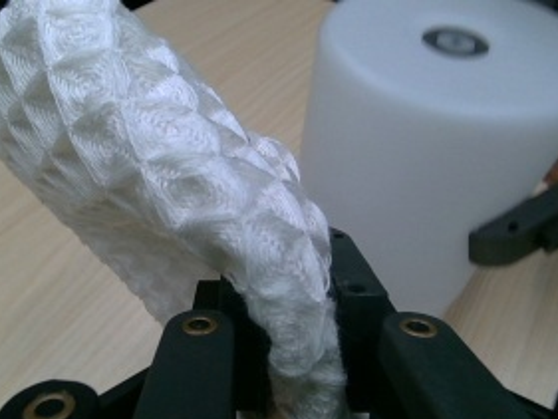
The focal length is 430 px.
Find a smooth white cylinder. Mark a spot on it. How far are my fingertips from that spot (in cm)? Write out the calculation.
Where the fingertips would meet: pixel (287, 262), depth ≈ 11.2 cm
Smooth white cylinder: pixel (459, 84), depth ≈ 11.4 cm
Ahead = object depth − fingertip depth = 11.4 − 11.2 = 0.2 cm
Right of the fingertips ≈ 4.6 cm
Down from the fingertips ≈ -4.8 cm
Total distance = √(ahead² + right² + down²) = √(0.2² + 4.6² + (-4.8)²) = 6.7 cm
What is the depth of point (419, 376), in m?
0.060
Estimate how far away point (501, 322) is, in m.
0.244
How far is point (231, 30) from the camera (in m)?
0.479
